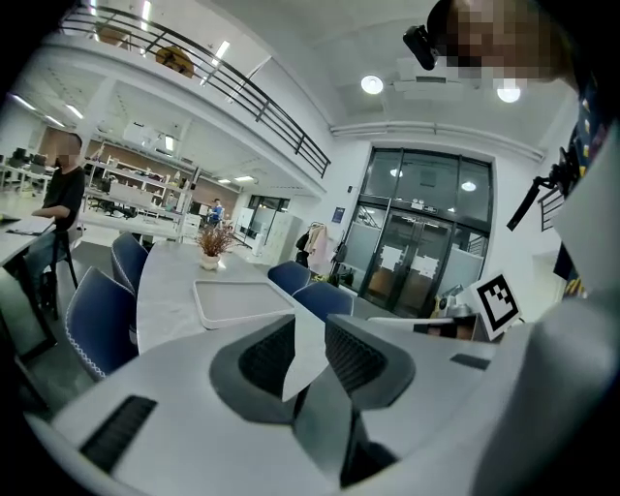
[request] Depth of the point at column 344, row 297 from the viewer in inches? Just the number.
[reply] 33.4
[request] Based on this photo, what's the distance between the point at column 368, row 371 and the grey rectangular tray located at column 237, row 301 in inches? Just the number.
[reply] 22.3
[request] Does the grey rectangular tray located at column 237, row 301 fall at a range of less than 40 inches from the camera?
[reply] Yes
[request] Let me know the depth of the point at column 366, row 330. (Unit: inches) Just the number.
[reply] 3.2
